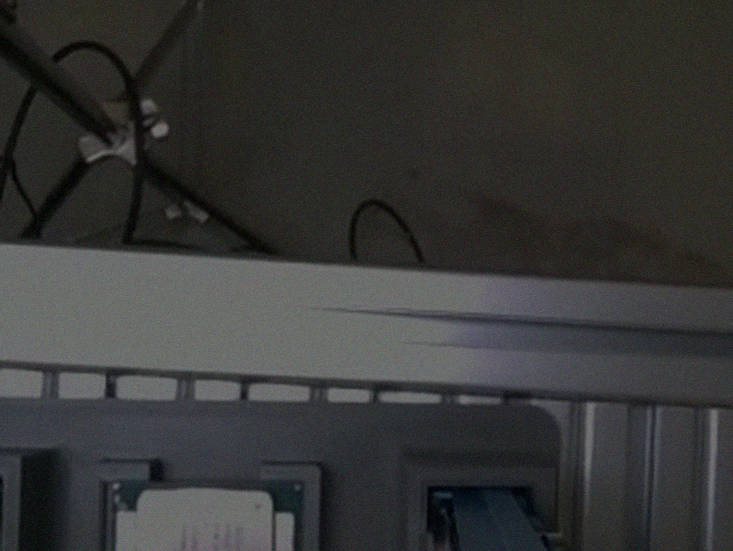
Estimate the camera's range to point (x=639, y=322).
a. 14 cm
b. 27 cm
b
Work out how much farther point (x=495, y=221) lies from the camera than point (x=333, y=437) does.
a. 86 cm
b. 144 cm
a
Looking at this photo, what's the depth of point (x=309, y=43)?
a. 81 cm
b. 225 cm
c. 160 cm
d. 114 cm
d
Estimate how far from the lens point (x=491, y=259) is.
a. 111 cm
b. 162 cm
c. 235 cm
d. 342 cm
a
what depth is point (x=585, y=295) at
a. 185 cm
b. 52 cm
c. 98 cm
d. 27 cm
d
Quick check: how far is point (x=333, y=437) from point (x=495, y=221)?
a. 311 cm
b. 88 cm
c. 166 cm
b
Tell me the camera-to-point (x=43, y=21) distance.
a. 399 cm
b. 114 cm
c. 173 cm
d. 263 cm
b
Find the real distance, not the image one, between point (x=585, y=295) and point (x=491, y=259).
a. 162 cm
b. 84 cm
b
